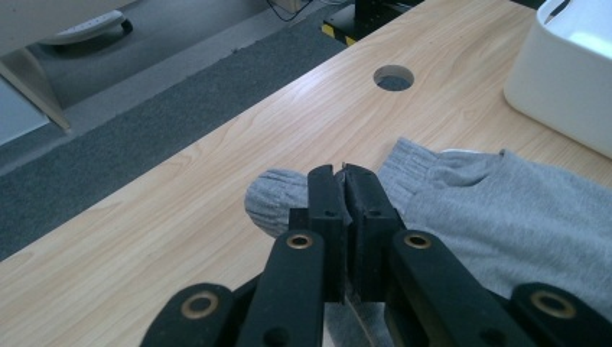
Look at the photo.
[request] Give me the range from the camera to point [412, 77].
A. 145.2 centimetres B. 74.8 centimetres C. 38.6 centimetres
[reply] C
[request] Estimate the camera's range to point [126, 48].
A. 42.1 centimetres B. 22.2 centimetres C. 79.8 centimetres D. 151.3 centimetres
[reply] D
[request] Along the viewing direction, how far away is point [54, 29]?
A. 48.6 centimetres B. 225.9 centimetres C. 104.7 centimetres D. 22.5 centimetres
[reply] C
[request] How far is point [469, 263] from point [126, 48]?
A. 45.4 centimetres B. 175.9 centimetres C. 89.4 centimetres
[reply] B
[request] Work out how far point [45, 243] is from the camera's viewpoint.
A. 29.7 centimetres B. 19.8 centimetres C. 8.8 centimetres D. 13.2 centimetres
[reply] A
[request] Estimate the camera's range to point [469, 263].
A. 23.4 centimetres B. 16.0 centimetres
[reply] A
